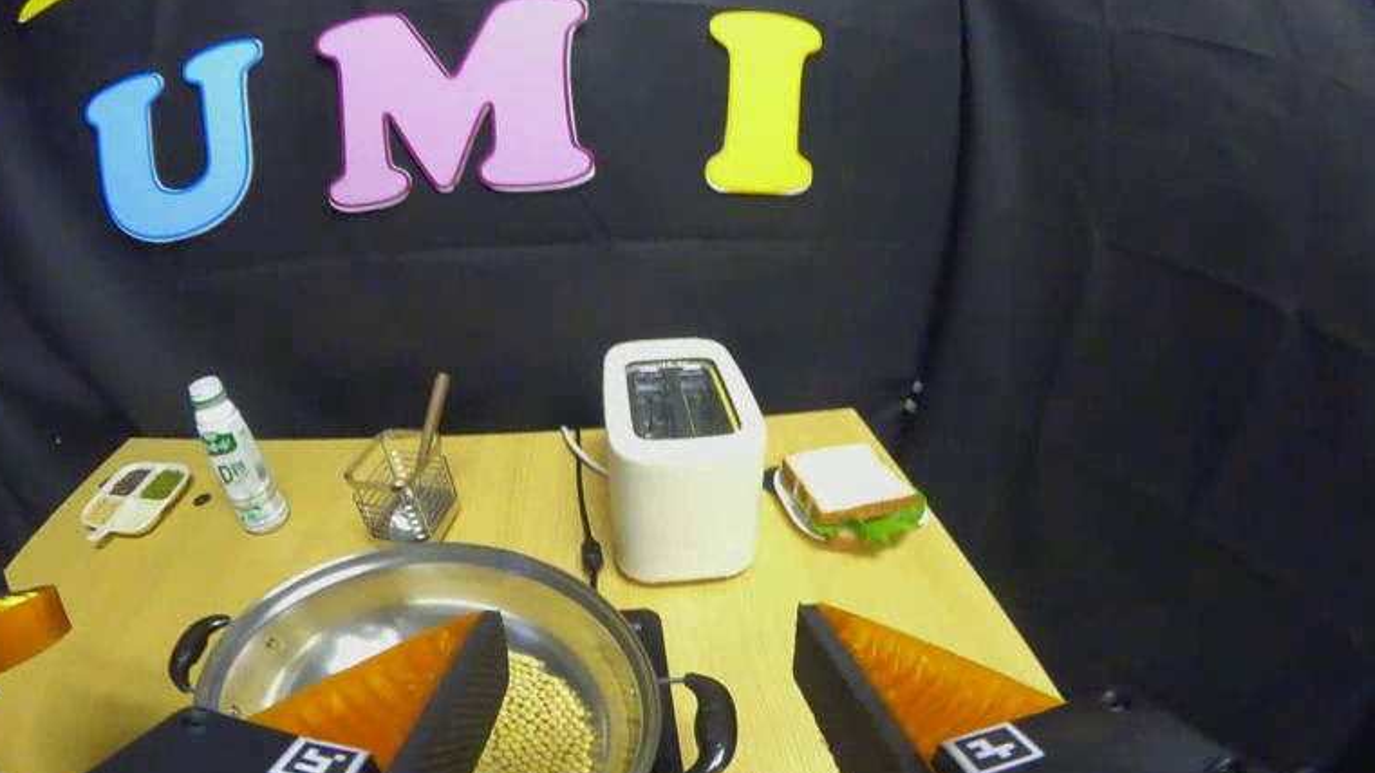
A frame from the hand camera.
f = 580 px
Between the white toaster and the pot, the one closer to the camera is the pot.
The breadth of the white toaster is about 12 centimetres.
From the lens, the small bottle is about 54 centimetres away.
